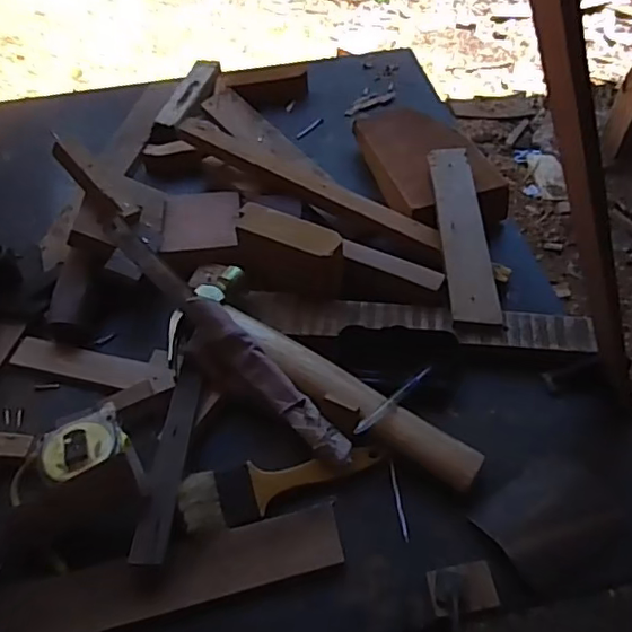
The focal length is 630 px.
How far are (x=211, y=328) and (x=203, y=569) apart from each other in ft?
0.630

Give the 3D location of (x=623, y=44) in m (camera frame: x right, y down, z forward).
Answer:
(1.205, -1.063, 2.470)

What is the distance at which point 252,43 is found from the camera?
228.4cm

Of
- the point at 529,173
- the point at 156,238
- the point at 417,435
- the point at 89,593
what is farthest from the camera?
the point at 529,173

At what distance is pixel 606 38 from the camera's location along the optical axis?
251.5cm

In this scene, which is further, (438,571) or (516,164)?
(516,164)

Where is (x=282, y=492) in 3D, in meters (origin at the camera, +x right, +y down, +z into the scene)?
(-0.026, 0.140, 0.500)

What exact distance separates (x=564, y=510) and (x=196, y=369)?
0.319 meters

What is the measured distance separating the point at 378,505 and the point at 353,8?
249.2 centimetres

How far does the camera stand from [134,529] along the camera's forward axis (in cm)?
46.0

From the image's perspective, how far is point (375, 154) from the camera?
0.721 meters

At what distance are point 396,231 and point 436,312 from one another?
4.52 inches

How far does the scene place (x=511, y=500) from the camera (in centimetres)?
49.5

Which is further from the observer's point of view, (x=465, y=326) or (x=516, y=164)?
(x=516, y=164)

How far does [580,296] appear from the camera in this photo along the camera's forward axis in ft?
5.239

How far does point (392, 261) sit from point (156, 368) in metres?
0.245

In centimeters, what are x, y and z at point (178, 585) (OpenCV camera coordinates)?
(-9.9, 19.4, 45.4)

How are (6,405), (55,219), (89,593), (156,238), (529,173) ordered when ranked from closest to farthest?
(89,593) < (6,405) < (156,238) < (55,219) < (529,173)

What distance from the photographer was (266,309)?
24.05 inches

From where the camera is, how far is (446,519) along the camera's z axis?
1.604 ft

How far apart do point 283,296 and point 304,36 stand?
2.029 metres

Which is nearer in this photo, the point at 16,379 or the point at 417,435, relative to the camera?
the point at 417,435

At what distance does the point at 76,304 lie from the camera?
0.606m
